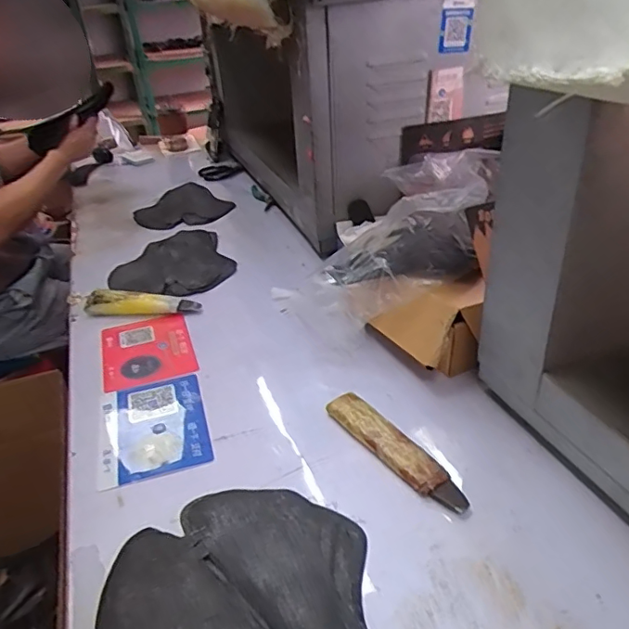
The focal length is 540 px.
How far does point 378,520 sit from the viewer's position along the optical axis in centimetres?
49.7

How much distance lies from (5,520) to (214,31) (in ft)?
4.100

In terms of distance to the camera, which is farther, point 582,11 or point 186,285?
point 186,285

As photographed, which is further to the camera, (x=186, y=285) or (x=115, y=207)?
(x=115, y=207)

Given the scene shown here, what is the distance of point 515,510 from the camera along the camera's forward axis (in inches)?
19.89

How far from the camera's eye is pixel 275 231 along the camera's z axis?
108.9cm

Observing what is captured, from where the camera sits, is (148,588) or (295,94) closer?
(148,588)

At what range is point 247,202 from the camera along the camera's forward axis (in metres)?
1.251

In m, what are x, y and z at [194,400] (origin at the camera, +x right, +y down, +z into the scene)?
(-0.145, 0.104, 0.650)

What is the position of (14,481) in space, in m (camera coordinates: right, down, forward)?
(-0.700, 0.391, 1.257)

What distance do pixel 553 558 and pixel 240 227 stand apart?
34.12 inches

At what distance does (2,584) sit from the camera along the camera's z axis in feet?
4.168

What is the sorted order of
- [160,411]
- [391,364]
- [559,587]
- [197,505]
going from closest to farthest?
[559,587], [197,505], [160,411], [391,364]

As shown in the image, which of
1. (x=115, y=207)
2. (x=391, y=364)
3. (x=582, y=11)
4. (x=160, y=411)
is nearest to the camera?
(x=582, y=11)

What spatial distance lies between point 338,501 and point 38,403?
36.67 inches

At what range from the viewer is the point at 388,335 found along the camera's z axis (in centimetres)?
69.8

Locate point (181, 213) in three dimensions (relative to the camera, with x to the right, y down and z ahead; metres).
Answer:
(-0.285, -0.215, 1.151)

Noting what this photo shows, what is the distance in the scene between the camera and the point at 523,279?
0.521 metres

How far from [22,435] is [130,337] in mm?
644

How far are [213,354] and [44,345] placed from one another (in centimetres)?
80.5

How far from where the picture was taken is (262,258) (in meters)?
1.001

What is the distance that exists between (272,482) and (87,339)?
406 millimetres

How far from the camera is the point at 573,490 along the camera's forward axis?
0.516 m
